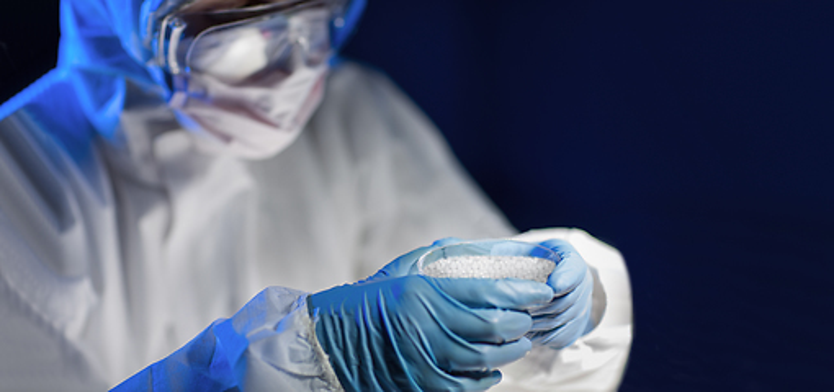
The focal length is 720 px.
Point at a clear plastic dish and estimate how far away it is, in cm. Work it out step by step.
Position in the image: (489, 260)
Endpoints: (417, 262), (560, 260)
Size in the image = √((560 - 417)² + (262 - 260)²) = 143 px
True size ≈ 9.3 cm
Distance from the camera = focal length · true size / size in the image = 720 · 9.3 / 143 = 46.8 cm
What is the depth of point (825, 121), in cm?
67.5
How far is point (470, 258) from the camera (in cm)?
46.3
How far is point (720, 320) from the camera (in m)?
0.608
